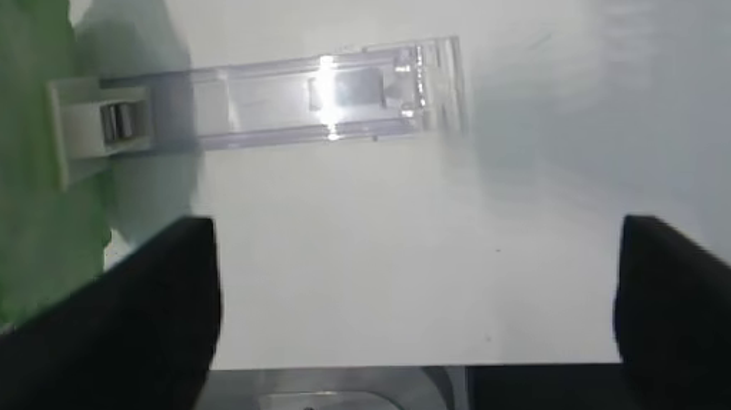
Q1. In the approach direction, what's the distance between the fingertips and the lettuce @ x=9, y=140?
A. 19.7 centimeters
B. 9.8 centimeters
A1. B

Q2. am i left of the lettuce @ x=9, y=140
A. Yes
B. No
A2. B

